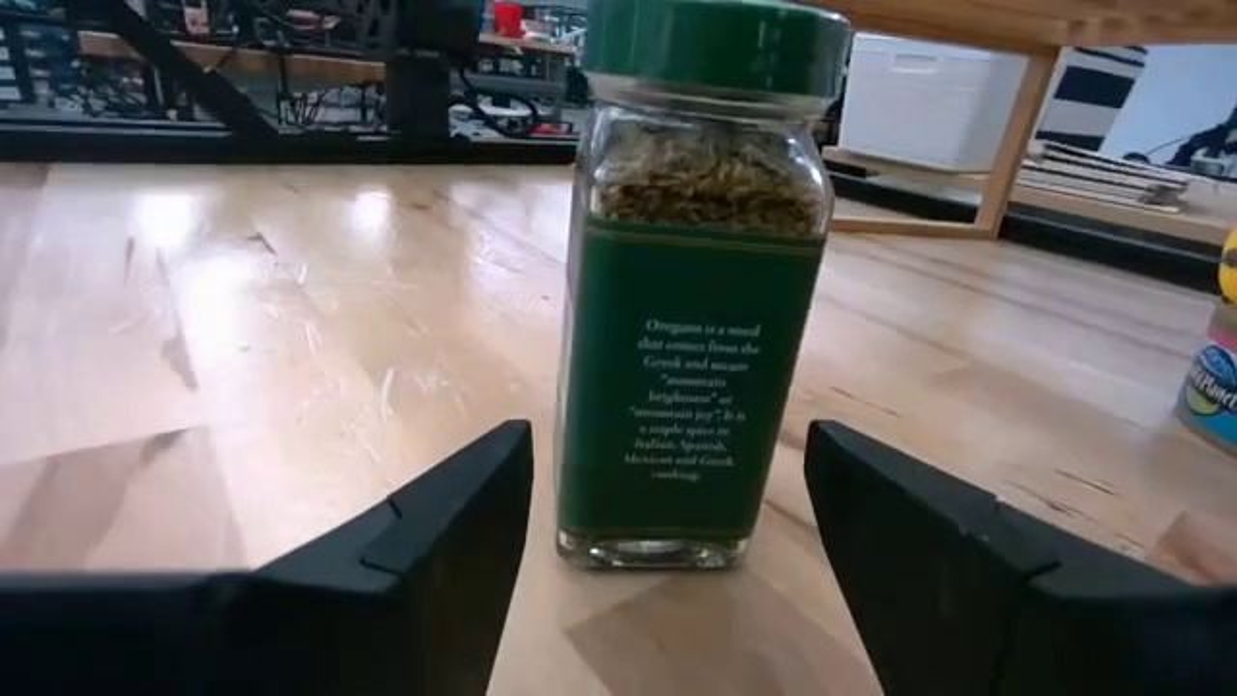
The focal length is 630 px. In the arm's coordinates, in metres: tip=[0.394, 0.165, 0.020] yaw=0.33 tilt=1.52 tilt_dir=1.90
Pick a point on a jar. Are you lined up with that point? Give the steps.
Jar: at (690, 290)
Going straight down, the gripper lands at: (656, 605)
Error right in the image ≈ 0.001 m
Error up in the image ≈ 0.008 m
Image right, in the arm's axes = (cos(yaw), sin(yaw)) = (cos(0.33), sin(0.33)) = (0.946, 0.324)
Image up, in the arm's axes = (-sin(yaw), cos(yaw)) = (-0.324, 0.946)
Move = error right × image right + error up × image up = 0.001 × (0.946, 0.324) + 0.008 × (-0.324, 0.946) = (-0.002, 0.008) m
Goal = tip + move = (0.394, 0.165) + (-0.002, 0.008) = (0.392, 0.173) m
Distance to move = √((-0.002)² + 0.008²) = 0.008 m
Lined up (within 0.02 m)? 0.008 < 0.02, so yes
